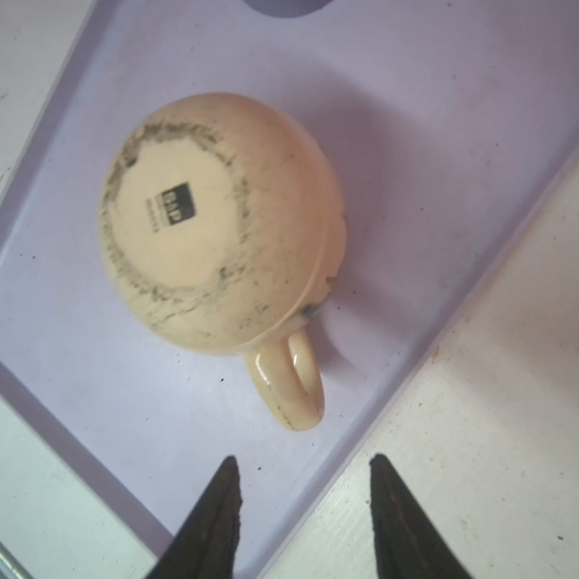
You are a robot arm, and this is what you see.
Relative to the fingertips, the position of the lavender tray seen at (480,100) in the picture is higher.
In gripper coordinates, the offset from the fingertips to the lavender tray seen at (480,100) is 9.4 cm right, 9.4 cm up and 12.2 cm forward.
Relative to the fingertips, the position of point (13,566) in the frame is lower.
